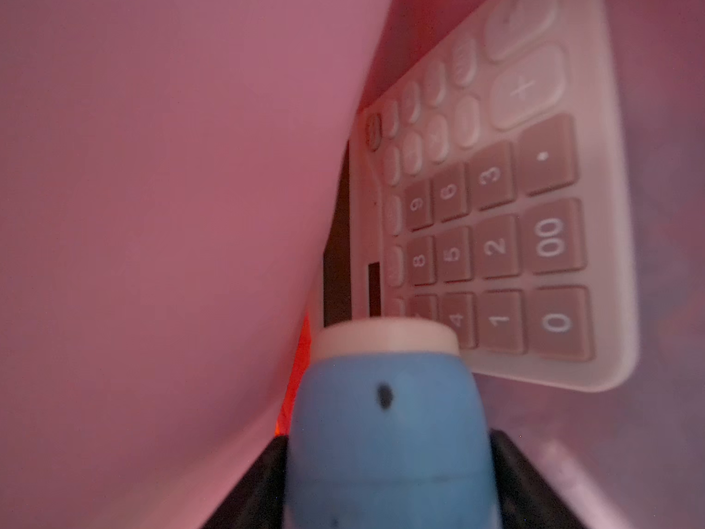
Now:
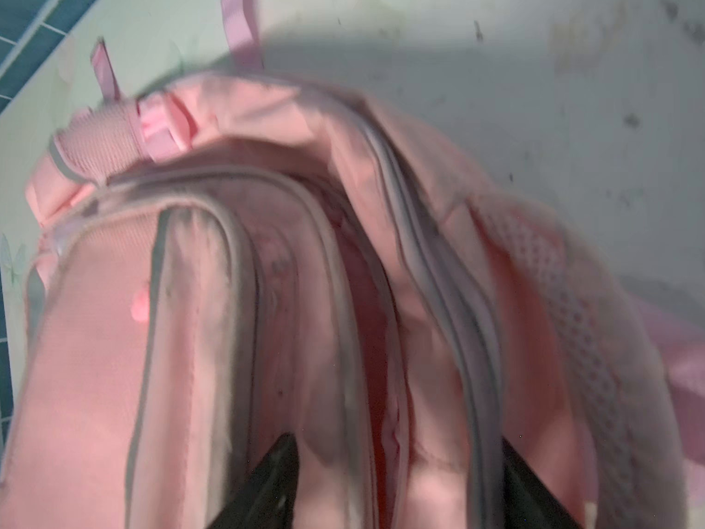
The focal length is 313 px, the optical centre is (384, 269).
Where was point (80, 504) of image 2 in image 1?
out of view
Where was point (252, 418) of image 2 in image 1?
out of view
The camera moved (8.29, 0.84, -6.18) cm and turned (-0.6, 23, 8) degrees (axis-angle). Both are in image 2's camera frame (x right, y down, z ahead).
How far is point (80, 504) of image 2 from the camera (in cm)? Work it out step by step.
Match in image 1: out of view, so can't triangulate
Depth by eye ≈ 12.9 cm
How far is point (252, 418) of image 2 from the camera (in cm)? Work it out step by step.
Match in image 1: out of view, so can't triangulate
Depth by eye ≈ 10.3 cm
